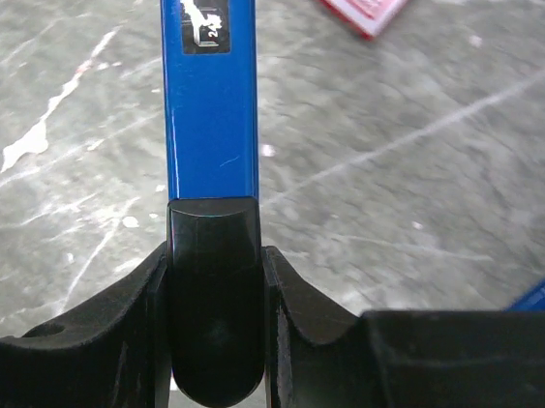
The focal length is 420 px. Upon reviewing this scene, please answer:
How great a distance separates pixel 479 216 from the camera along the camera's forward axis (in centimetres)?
25.1

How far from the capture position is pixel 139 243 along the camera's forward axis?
25.6cm

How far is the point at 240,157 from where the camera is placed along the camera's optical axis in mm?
117

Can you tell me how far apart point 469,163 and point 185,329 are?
198 millimetres

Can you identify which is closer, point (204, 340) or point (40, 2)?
point (204, 340)

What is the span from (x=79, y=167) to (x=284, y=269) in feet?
0.62

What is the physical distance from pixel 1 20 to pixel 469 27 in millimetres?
277

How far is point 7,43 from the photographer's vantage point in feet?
0.80

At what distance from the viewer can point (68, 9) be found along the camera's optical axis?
0.796 ft

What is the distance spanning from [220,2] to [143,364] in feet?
0.31

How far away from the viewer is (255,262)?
0.12m

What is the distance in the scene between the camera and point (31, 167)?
0.827 feet

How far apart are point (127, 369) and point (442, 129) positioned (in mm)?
222

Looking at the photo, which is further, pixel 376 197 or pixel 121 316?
pixel 376 197

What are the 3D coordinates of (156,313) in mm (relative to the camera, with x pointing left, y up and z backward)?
(30, -28, -105)

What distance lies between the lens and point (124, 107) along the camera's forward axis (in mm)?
248

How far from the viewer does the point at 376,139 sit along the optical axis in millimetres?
248

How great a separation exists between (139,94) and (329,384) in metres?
0.23

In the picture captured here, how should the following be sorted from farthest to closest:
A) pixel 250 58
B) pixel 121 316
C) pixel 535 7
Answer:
pixel 535 7, pixel 250 58, pixel 121 316

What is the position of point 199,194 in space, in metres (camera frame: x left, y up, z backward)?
(0.021, 0.003, -0.116)

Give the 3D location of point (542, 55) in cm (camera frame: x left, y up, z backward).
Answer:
(-14.8, 8.2, -24.2)

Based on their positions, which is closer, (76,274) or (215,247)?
(215,247)

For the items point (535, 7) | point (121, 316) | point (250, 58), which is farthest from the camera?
point (535, 7)
